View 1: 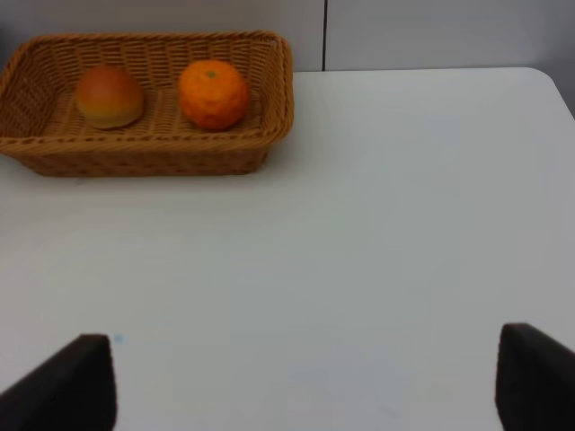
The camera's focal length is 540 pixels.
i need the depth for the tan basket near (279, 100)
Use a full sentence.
From the lens, the tan basket near (279, 100) is about 524 mm away.
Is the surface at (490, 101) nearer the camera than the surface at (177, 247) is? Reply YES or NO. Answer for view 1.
NO
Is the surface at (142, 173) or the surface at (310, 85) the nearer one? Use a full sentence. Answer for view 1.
Between the surface at (142, 173) and the surface at (310, 85), the one that comes first in depth is the surface at (142, 173).
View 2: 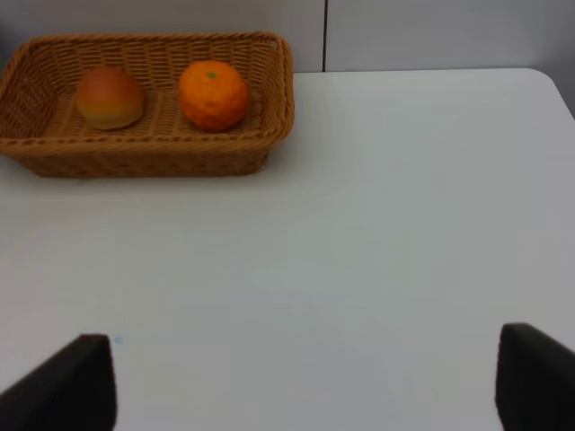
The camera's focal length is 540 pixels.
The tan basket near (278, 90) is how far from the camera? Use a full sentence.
Looking through the camera, the tan basket near (278, 90) is about 547 mm away.
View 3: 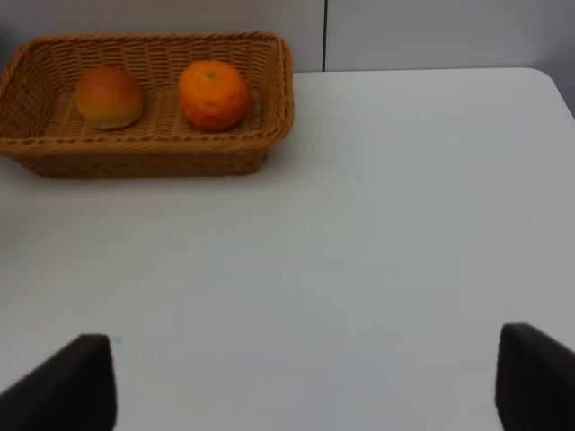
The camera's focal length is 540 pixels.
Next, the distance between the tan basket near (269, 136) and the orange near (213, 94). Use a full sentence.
Taking depth into account, the tan basket near (269, 136) and the orange near (213, 94) are 93 mm apart.
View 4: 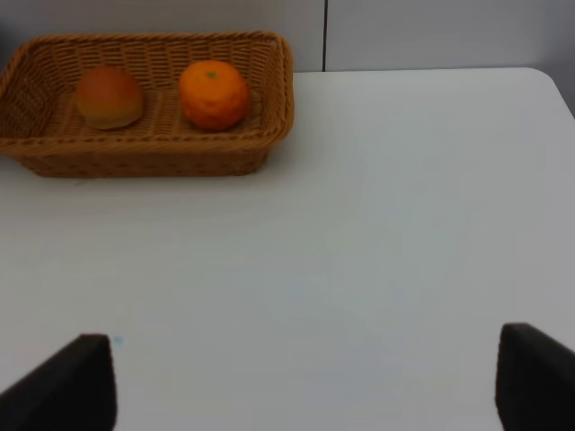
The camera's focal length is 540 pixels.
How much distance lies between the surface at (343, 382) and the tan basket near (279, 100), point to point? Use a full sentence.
The estimated distance from the tan basket near (279, 100) to the surface at (343, 382) is 274 mm.
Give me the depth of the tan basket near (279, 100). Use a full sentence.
The z-distance from the camera to the tan basket near (279, 100) is 528 mm.
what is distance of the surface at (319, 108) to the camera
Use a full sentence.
In camera coordinates, the surface at (319, 108) has a depth of 618 mm.
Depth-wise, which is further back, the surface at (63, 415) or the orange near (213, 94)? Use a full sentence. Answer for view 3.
Comparing how far the surface at (63, 415) and the orange near (213, 94) are from the camera, the farther is the orange near (213, 94).
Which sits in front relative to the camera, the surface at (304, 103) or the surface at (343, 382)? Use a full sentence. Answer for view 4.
Comparing the surface at (304, 103) with the surface at (343, 382), the nearer to the camera is the surface at (343, 382).
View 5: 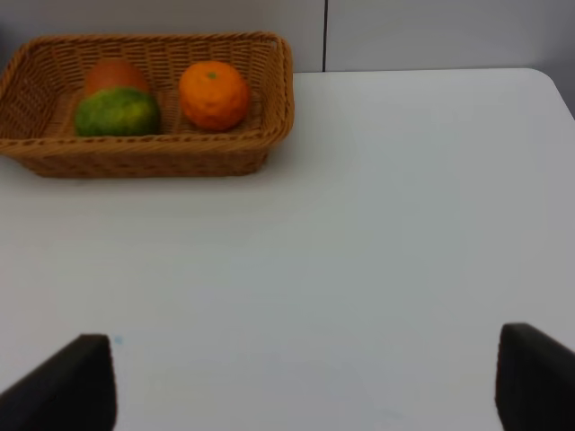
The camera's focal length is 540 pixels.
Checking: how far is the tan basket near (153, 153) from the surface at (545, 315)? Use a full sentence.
The surface at (545, 315) lies at a distance from the tan basket near (153, 153) of about 350 mm.
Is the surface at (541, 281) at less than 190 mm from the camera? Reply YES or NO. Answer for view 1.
NO
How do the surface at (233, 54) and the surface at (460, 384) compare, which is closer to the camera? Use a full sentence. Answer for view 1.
Weighing the surface at (233, 54) against the surface at (460, 384) for camera distance, the nearer is the surface at (460, 384).
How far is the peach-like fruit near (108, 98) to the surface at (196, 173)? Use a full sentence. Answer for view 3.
The Euclidean distance from the peach-like fruit near (108, 98) to the surface at (196, 173) measures 119 mm.
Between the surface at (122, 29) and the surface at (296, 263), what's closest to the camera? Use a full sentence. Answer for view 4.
Of the surface at (122, 29) and the surface at (296, 263), the lower depth value goes to the surface at (296, 263).
